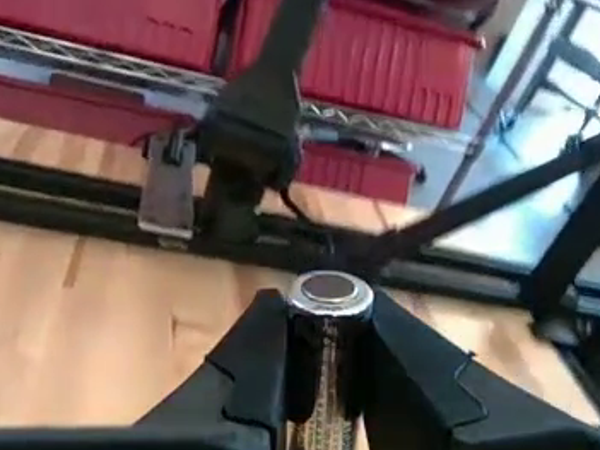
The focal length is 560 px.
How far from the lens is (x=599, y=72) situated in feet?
9.666

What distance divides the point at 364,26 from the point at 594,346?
72.4 centimetres

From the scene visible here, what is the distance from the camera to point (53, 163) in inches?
21.63

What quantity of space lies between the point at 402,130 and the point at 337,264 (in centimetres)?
68.2

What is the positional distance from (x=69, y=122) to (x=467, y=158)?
0.839 metres

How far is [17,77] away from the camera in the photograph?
3.464 ft

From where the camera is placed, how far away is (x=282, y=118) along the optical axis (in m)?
0.445

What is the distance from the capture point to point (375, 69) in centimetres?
111.1

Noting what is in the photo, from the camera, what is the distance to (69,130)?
43.81 inches

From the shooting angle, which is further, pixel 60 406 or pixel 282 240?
pixel 282 240

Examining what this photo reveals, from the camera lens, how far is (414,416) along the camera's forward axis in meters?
0.070

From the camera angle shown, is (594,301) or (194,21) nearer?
(594,301)

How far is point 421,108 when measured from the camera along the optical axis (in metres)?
1.149

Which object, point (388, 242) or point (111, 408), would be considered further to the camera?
point (388, 242)

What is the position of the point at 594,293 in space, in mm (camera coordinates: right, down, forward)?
(340, 79, 655)

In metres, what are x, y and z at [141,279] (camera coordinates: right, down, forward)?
(-0.133, 0.046, 0.458)

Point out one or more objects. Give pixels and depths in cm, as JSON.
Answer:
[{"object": "battery", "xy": [323, 373], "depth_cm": 9.2}]

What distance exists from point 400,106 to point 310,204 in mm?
570
